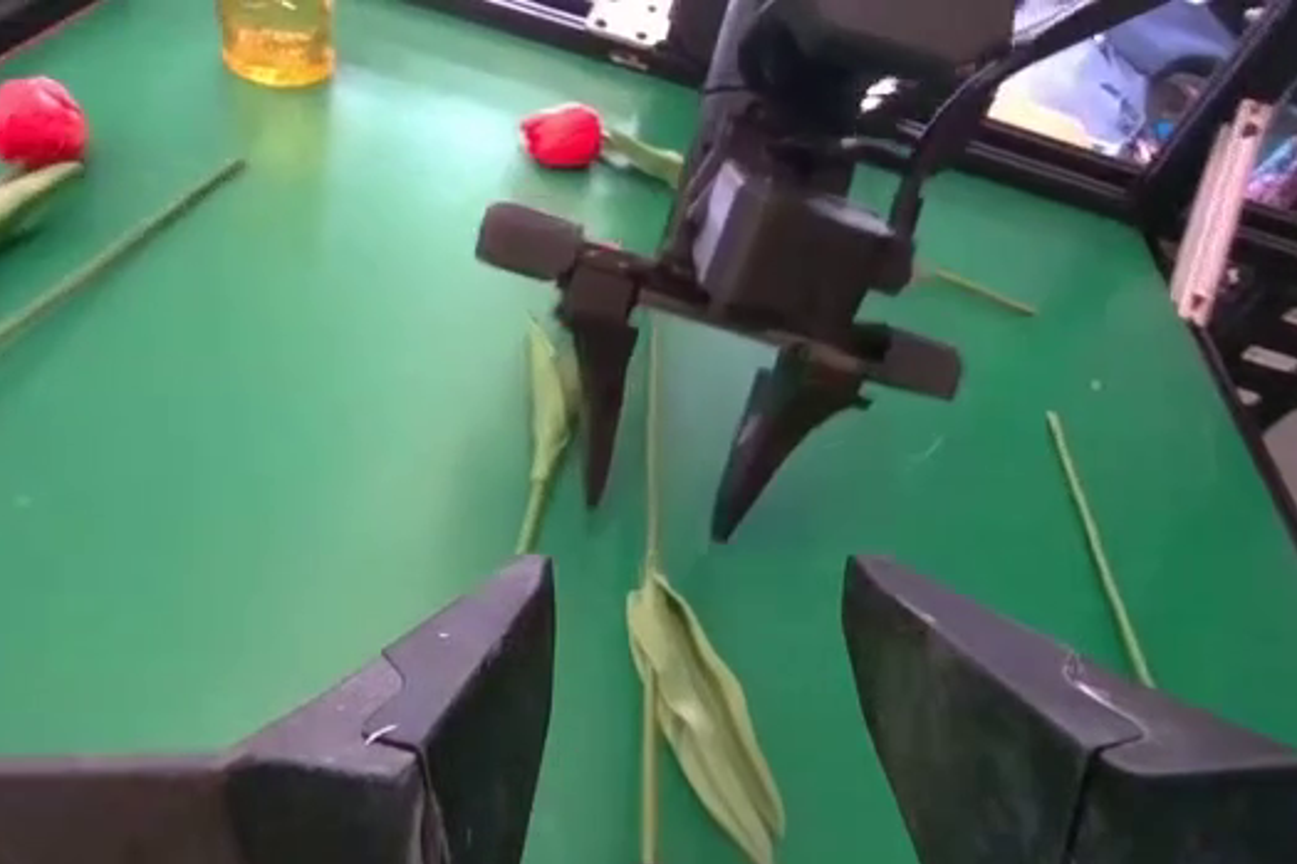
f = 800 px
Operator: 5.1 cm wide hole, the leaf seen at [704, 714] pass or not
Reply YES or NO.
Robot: YES
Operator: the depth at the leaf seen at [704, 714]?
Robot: about 26.0 cm
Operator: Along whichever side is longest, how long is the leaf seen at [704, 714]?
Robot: about 9.4 cm
